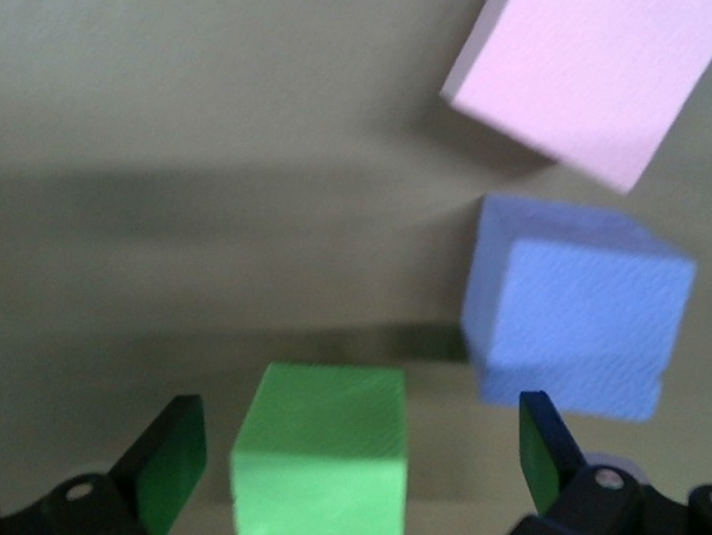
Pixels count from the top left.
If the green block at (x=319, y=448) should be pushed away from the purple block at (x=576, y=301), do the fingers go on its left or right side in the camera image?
Right.

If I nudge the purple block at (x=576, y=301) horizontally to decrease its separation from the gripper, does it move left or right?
Left.

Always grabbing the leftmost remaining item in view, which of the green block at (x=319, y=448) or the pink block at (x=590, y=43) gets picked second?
The pink block.

